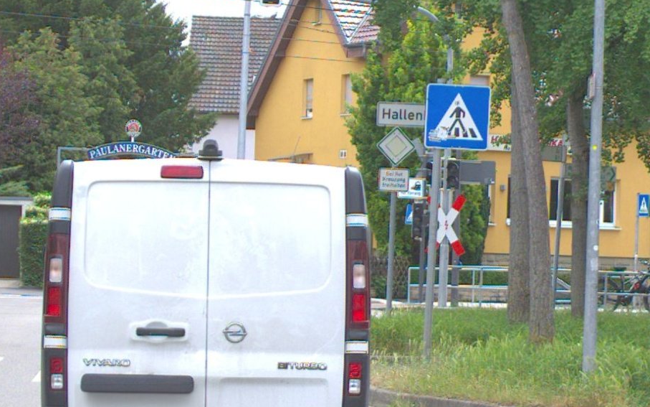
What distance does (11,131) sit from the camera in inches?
3104

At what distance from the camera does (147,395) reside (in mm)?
13126

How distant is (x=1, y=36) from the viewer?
255 feet

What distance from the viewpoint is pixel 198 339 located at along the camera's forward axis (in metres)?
13.0

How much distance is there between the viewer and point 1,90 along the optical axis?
3047 inches

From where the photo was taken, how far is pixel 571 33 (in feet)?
106

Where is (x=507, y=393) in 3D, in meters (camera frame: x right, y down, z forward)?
(1.56, 1.60, 20.92)

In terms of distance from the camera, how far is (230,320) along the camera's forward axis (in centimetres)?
1315

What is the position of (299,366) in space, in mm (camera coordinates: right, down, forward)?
(-138, 866, 13171)

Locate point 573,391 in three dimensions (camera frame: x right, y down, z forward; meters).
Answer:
(2.10, 1.57, 20.64)

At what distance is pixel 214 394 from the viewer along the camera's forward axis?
42.9 ft

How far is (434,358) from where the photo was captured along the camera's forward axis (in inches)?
916
